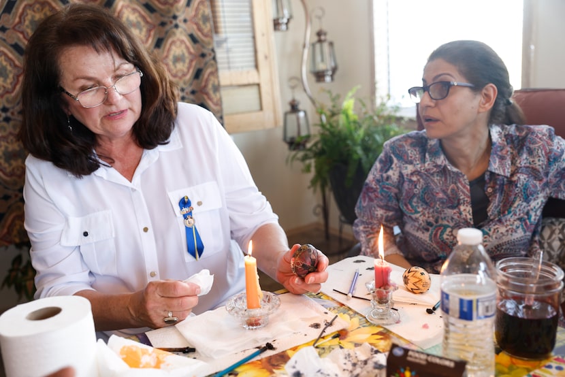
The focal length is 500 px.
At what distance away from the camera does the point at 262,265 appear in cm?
145

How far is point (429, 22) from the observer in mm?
2840

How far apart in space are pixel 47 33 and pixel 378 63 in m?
2.26

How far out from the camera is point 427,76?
5.45 feet

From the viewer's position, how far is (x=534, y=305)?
0.88 m

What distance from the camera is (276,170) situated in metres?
3.71

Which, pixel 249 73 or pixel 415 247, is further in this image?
pixel 249 73

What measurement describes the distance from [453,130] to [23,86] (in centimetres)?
133

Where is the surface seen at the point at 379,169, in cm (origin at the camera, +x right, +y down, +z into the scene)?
(34, -7, 176)

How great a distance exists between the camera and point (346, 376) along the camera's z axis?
0.84 metres

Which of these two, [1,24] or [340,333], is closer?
[340,333]

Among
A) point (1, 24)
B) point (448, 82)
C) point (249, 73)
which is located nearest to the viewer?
point (448, 82)

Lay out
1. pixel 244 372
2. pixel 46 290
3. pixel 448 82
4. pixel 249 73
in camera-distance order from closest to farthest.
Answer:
1. pixel 244 372
2. pixel 46 290
3. pixel 448 82
4. pixel 249 73

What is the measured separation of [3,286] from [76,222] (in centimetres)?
152

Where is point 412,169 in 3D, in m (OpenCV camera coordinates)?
(0.45, -0.07, 1.69)

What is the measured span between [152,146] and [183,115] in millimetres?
166

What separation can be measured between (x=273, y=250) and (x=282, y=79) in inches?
95.9

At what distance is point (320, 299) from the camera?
3.71 feet

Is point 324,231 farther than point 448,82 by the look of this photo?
Yes

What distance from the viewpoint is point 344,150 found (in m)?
2.84

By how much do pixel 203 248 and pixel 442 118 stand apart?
0.88 meters

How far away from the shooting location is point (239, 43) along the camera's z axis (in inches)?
115

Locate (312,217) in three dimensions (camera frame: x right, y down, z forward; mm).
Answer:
(243, 232, 3980)
